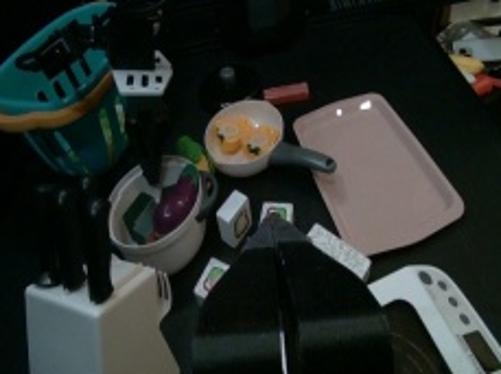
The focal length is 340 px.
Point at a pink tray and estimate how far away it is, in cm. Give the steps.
Location: (390, 173)
Endpoints: (346, 100), (413, 242)
Size in pixels = √((413 − 346)² + (242 − 100)²) = 157 px
Physical size ≈ 20.3 cm
Depth = focal length × physical size / size in pixels = 340 × 20.3 / 157 = 44.0 cm
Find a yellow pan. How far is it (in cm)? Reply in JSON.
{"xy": [248, 127], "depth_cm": 49.8}
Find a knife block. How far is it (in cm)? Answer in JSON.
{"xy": [84, 348], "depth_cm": 22.5}
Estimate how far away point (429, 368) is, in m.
0.276
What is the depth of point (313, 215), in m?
0.408
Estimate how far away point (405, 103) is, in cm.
49.9
